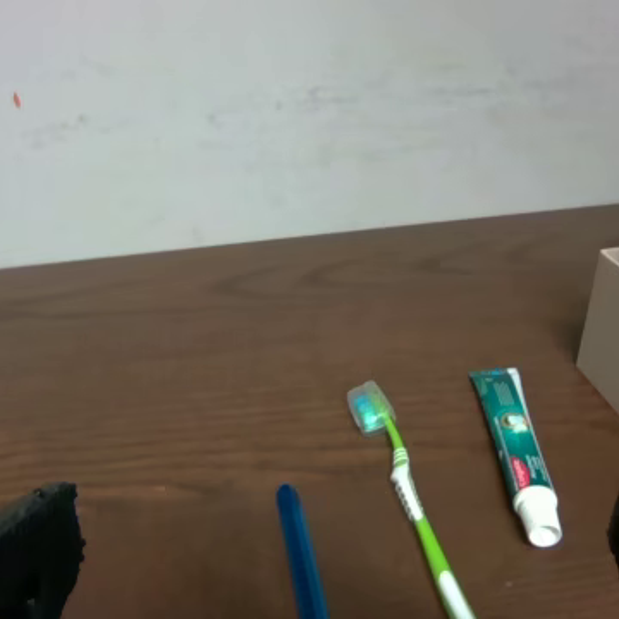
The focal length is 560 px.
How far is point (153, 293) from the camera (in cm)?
53.6
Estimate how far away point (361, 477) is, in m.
0.33
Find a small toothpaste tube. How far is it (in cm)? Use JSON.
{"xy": [496, 384], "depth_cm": 36.7}
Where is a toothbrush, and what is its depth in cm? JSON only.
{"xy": [370, 406], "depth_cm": 36.3}
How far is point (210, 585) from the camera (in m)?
0.27
